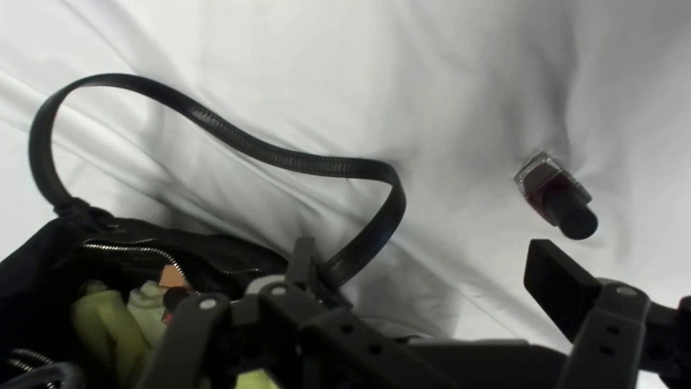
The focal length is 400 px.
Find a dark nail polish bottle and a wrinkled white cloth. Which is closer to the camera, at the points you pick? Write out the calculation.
Dark nail polish bottle: pixel (556, 194), depth: about 22.2 cm
Wrinkled white cloth: pixel (459, 108), depth: about 26.6 cm
Comparison: 22.2 < 26.6
Answer: dark nail polish bottle
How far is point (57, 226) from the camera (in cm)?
23.3
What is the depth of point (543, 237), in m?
0.283
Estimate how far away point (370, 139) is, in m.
0.285
